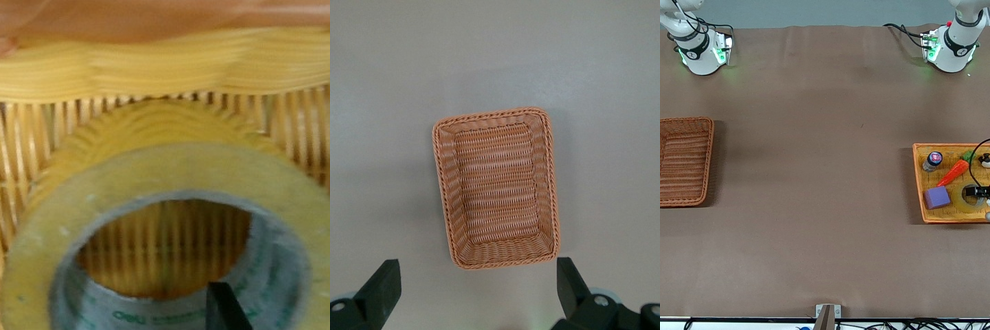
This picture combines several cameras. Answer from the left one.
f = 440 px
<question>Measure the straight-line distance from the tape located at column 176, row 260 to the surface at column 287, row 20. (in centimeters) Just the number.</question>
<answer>11.9</answer>
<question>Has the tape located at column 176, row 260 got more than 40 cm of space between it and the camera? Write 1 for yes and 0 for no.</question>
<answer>0</answer>
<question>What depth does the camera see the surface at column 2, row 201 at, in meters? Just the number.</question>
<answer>0.174</answer>
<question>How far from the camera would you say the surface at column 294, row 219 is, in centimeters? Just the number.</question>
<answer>13.6</answer>
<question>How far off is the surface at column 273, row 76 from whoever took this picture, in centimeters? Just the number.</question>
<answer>15.0</answer>
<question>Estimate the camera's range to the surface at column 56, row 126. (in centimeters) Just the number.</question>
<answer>16.5</answer>
